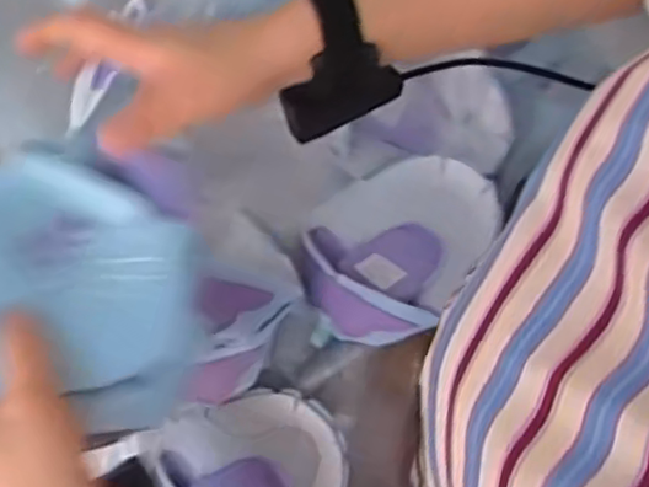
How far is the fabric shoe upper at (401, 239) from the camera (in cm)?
63.8
